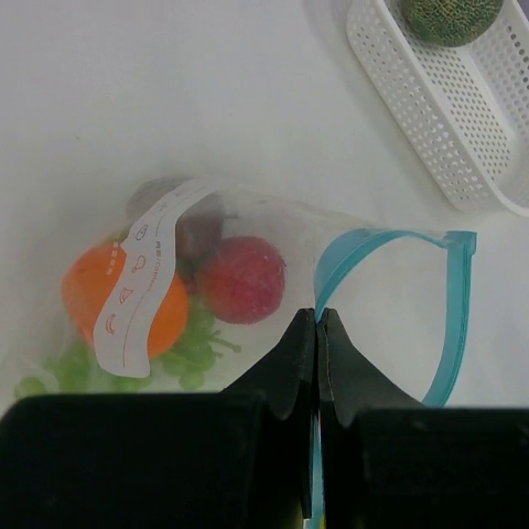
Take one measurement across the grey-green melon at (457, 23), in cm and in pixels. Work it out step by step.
Physical span ≈ 10.0 cm
Edge pixels: (407, 23), (492, 23)
Apparent span = 492 - 407 = 85 px
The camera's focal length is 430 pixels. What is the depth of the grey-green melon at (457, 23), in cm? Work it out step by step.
Depth = focal length × physical span / apparent span = 430 × 10.0 / 85 = 50.6 cm
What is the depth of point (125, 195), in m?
0.361
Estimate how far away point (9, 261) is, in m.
0.314
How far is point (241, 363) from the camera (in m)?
0.358
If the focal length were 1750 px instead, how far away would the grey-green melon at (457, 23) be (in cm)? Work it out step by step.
Depth = focal length × physical span / apparent span = 1750 × 10.0 / 85 = 205.9 cm
